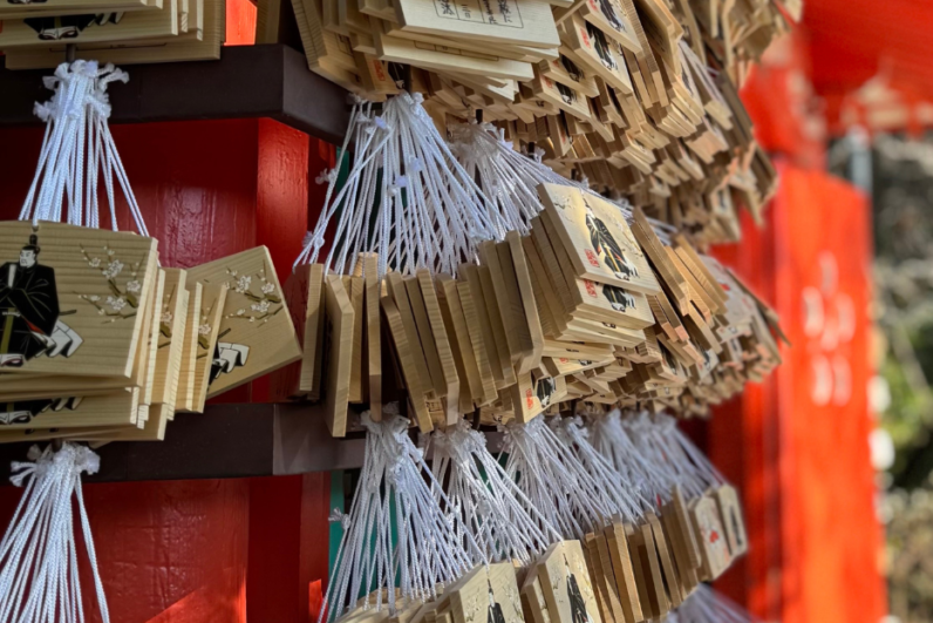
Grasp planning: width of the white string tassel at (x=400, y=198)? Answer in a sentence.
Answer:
I'd say 0.4 ft.
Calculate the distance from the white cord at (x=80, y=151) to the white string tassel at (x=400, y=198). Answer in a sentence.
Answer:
That's roughly 0.8 ft.
